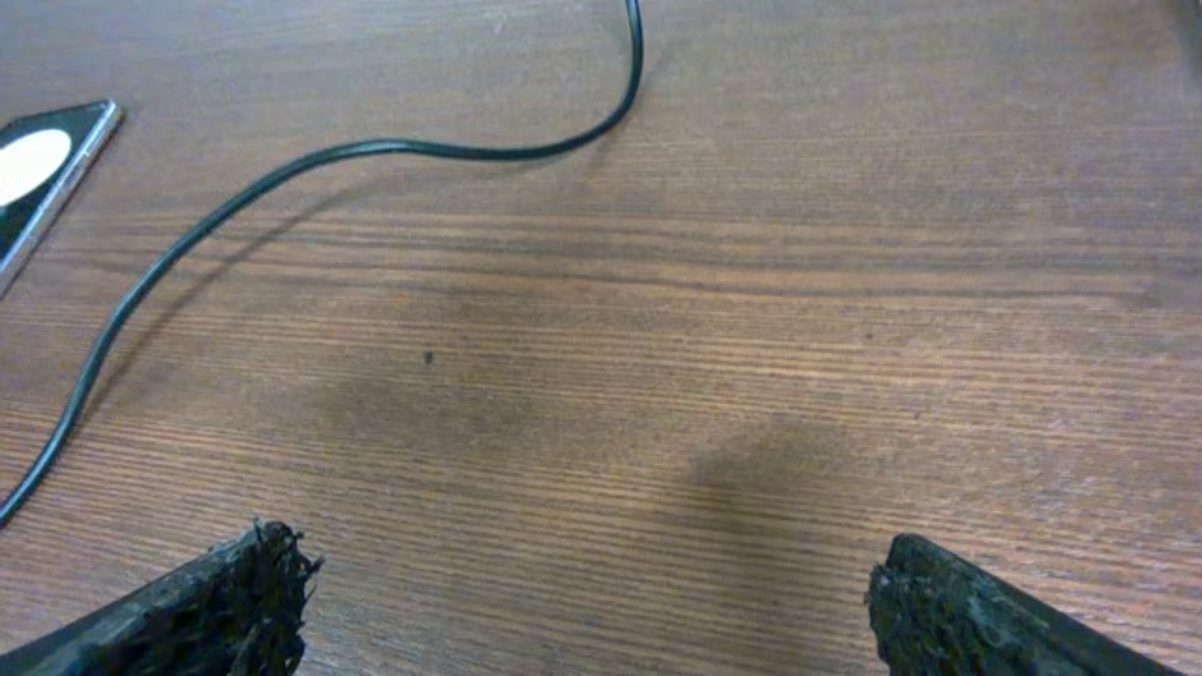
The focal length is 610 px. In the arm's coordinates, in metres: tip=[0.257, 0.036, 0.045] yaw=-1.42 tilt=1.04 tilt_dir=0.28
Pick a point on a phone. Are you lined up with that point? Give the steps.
Phone: at (51, 141)
Going straight down, the gripper lands at: (644, 621)
Offset right in the picture ≈ -0.302 m
Offset up in the picture ≈ 0.232 m
Picture right, in the arm's axes = (cos(yaw), sin(yaw)) = (cos(-1.42), sin(-1.42)) = (0.150, -0.989)
Picture up, in the arm's axes = (-sin(yaw), cos(yaw)) = (0.989, 0.150)
Move = offset right · picture right + offset up · picture up = -0.302 · (0.150, -0.989) + 0.232 · (0.989, 0.150) = (0.184, 0.333) m
New position = tip + move = (0.257, 0.036) + (0.184, 0.333) = (0.441, 0.369) m
Length of the move = √(0.184² + 0.333²) = 0.380 m
Lined up (within 0.02 m)? 0.380 ≥ 0.02, so no
